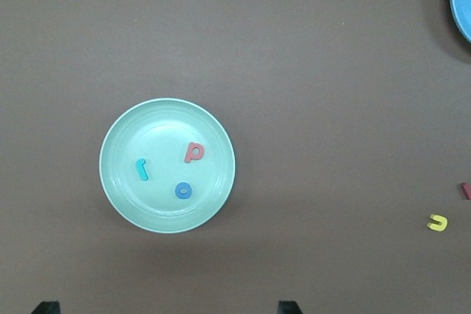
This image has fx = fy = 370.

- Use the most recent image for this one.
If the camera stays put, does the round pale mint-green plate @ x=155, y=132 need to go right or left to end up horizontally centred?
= right
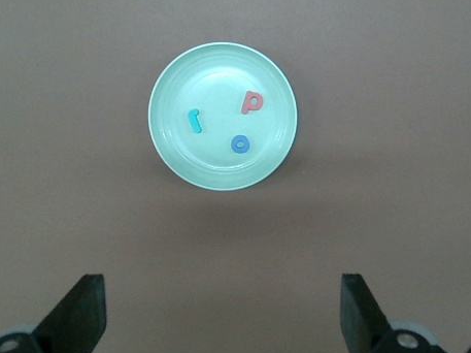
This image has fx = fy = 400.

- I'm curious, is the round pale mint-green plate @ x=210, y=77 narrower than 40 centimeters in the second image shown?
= yep
